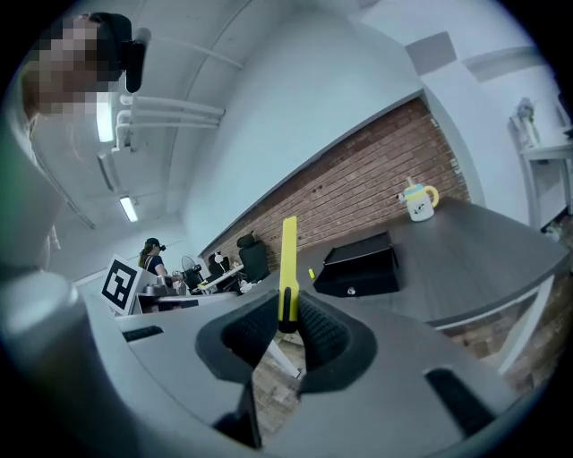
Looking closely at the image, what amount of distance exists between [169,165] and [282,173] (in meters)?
2.491

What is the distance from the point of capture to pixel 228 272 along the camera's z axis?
1.920m

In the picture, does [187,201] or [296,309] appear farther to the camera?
[187,201]

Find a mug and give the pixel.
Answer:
(416, 199)

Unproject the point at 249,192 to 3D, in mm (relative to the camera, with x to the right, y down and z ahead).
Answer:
(-427, -375, 1482)

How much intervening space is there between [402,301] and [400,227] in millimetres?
490

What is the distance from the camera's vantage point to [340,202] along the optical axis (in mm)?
1056

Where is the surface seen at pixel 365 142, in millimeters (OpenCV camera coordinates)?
(573, -607, 814)

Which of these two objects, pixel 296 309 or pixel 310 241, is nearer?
pixel 296 309

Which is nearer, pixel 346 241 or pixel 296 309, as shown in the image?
pixel 296 309

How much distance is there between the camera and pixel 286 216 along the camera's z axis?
141.8 cm

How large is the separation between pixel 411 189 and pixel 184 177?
368.4 centimetres

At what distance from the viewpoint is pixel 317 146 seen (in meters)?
0.917

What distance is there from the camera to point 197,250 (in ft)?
11.309

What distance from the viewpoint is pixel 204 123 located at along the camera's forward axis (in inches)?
56.35

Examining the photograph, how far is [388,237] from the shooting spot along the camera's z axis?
39.6 centimetres

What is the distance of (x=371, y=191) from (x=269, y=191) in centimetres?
91.7

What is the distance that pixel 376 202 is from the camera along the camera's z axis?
2.925 feet
